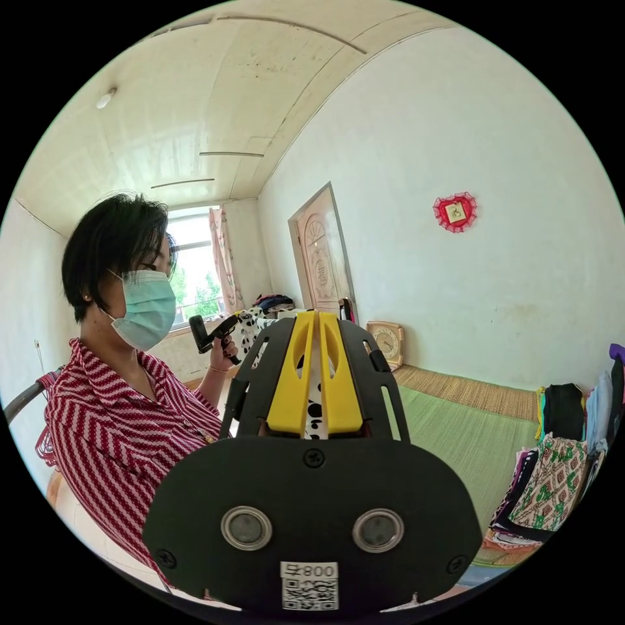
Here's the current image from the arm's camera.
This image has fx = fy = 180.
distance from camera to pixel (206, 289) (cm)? It's 290.5 centimetres away.
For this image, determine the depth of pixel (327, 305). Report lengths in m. Roughly 2.194 metres from the viewpoint.
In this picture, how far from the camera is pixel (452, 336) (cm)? About 103.1 centimetres from the camera.
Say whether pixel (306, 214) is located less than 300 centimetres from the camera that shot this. yes
